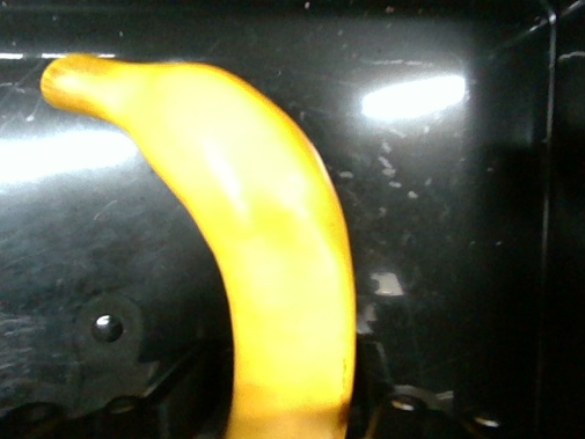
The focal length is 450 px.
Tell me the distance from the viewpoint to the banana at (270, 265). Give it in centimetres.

Approximately 11.4cm.

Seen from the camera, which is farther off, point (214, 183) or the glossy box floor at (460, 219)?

The glossy box floor at (460, 219).

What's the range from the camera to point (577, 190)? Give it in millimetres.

Approximately 140mm.

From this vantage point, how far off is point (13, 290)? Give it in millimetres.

Approximately 154mm.

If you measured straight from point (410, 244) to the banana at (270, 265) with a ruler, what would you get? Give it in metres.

Approximately 0.061m.

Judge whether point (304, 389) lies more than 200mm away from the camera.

No.

